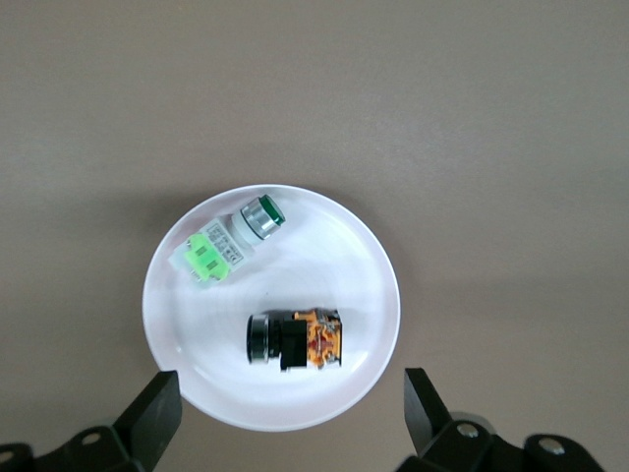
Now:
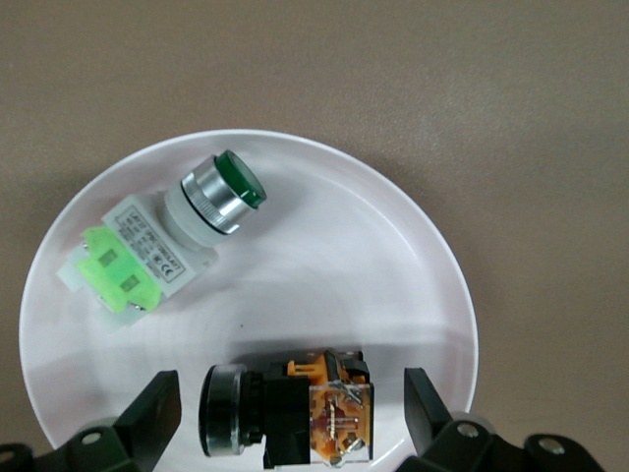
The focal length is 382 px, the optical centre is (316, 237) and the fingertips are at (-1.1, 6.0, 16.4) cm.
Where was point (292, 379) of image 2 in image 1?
[297, 320]
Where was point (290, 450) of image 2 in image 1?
[296, 358]
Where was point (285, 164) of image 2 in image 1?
[295, 201]
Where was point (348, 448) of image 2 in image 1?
[328, 360]
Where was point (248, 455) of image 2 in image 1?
[272, 364]
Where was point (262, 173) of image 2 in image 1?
[282, 206]
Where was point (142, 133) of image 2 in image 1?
[214, 180]
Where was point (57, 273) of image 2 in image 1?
[168, 259]
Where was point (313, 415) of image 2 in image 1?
[308, 340]
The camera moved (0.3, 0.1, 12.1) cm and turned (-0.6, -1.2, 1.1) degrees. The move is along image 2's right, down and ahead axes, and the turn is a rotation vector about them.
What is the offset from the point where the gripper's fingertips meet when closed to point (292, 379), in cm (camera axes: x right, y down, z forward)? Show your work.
Match in image 1: (297, 320)
Lens distortion: small
Corrected for the turn = (297, 320) rotated by (0.6, 1.2, -1.1) degrees = (307, 316)
Shift in y = 316 - 379 = -63 px
Pixels from centre = 316 - 237 = 79 px
Depth = (focal length * move down - pixels from centre * move ahead) / shift = (382 * 0.1 - 79 * 12.1) / (-63) = (38.2 - 955.9) / (-63) = -917.7 / (-63) = 14.6 cm
Right of the camera = (x - centre x) * depth / focal length = (292 - 316) * 14.6 / 382 = -0.9 cm
Down from the camera = (y - centre y) * depth / focal length = (379 - 237) * 14.6 / 382 = 5.4 cm
Offset = (right, down, depth) - fingertips = (-0.9, 5.4, 14.6) - (-1.1, 6.0, 16.4) = (0.2, -0.6, -1.8) cm
Between the fingers? yes
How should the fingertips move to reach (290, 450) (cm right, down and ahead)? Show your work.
Match in image 1: (296, 358)
Lens distortion: small
Corrected for the turn = (296, 358) rotated by (0.6, 1.2, -1.1) degrees = (306, 354)
Shift in y = 354 - 450 = -96 px
Pixels from centre = 354 - 237 = 117 px
Depth = (focal length * move down - pixels from centre * move ahead) / shift = (382 * 0.1 - 117 * 12.1) / (-96) = (38.2 - 1415.7) / (-96) = -1377.5 / (-96) = 14.3 cm
Right of the camera = (x - centre x) * depth / focal length = (290 - 316) * 14.3 / 382 = -1.0 cm
Down from the camera = (y - centre y) * depth / focal length = (450 - 237) * 14.3 / 382 = 8.0 cm
Offset = (right, down, depth) - fingertips = (-1.0, 8.0, 14.3) - (-1.1, 6.0, 16.4) = (0.1, 2.0, -2.1) cm
Between the fingers? no
